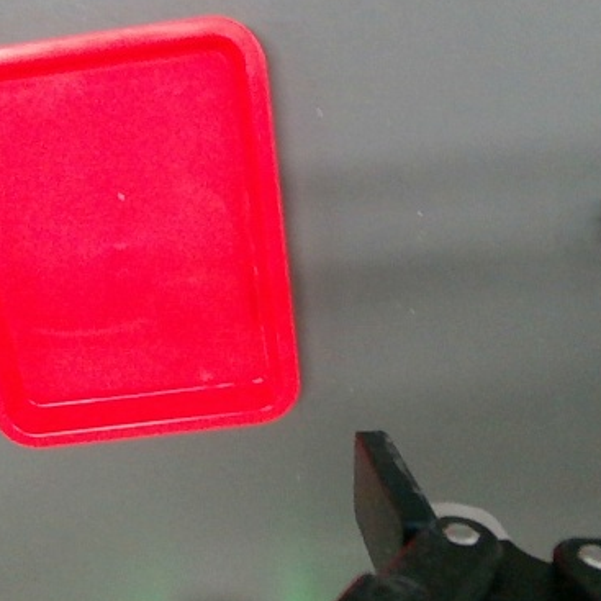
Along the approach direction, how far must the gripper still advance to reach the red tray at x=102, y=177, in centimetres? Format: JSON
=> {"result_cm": 34.6}
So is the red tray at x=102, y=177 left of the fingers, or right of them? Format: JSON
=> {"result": "left"}
